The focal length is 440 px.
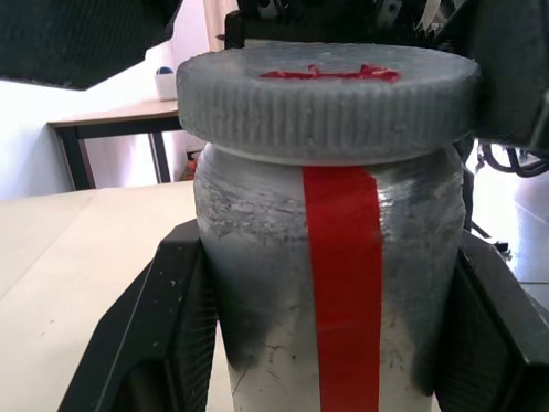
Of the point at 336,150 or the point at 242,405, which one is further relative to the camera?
the point at 242,405

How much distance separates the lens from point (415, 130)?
0.06m

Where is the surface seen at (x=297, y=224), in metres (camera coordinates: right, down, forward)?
(0.003, 0.003, 0.061)

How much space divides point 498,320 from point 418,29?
0.08m

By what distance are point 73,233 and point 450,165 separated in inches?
21.49

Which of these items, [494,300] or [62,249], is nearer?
[494,300]

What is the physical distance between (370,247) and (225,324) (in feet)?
0.11

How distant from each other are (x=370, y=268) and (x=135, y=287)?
38 mm

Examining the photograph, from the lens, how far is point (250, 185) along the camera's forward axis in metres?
0.06

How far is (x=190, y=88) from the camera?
64mm

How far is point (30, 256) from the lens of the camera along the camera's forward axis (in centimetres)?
48.2

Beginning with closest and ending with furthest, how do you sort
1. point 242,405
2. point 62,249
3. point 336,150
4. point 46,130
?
point 336,150
point 242,405
point 62,249
point 46,130

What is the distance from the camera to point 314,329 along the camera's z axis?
2.65 inches

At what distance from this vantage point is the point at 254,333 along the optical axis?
0.07 metres

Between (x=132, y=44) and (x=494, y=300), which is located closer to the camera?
(x=494, y=300)

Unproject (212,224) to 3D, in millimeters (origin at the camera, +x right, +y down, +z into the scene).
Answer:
(-10, 3, 70)

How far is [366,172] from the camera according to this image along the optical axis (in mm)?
60

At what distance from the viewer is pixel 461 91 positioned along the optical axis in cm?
6.0

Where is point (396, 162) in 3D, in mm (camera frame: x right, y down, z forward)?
(17, -6, 61)

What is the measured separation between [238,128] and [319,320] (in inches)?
1.23

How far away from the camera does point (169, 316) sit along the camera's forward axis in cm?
6.4

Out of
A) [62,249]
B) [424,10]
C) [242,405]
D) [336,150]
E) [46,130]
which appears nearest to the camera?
[336,150]

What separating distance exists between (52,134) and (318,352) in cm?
127.2
